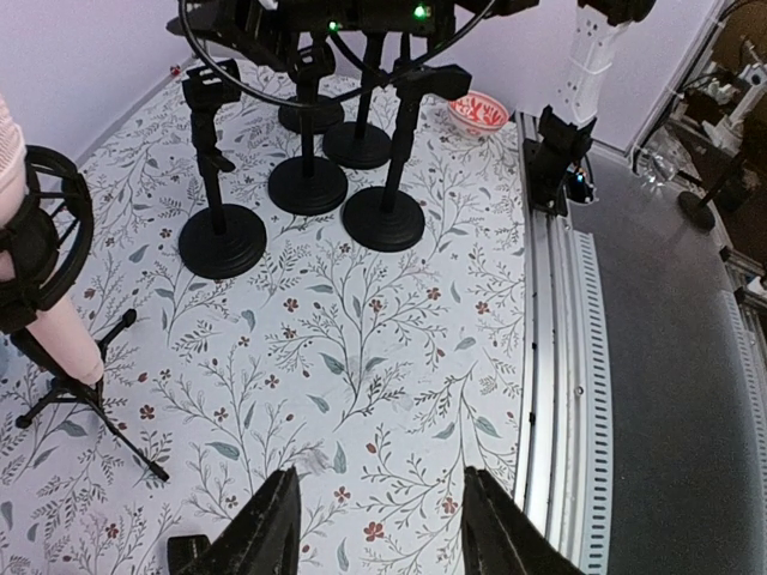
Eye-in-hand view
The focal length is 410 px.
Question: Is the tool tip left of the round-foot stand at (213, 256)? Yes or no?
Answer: No.

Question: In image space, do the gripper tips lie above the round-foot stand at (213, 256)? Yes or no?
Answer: No.

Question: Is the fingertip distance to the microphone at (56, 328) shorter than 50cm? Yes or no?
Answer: Yes.

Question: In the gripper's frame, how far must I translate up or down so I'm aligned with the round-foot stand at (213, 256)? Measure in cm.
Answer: 8.1cm down.

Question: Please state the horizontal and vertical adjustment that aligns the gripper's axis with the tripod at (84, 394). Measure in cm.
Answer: 26.6cm left, 13.0cm down.

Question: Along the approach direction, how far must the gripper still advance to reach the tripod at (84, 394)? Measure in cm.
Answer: 15.7cm.

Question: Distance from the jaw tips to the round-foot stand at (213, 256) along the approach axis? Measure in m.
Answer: 0.359m.

